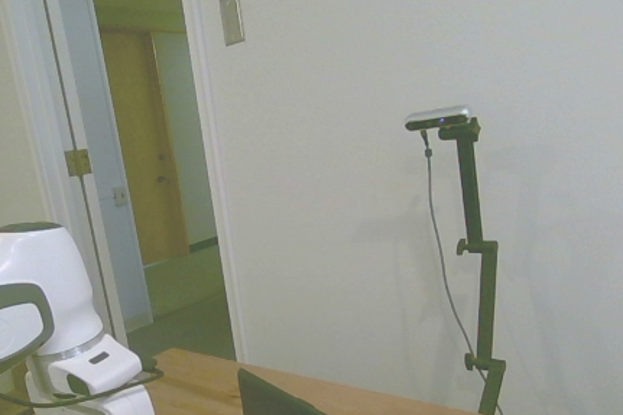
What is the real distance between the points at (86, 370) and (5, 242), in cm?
15.0
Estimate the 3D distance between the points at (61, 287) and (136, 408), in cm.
14.7
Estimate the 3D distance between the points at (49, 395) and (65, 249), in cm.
19.8
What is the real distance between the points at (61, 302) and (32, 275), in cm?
4.1
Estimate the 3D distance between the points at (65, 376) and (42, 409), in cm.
13.8
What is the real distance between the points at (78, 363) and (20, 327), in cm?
8.1
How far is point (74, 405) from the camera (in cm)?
64.7
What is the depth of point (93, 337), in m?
0.612
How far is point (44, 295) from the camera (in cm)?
55.3
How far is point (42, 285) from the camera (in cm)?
56.1
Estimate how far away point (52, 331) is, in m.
0.565
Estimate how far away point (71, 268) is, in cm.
58.7
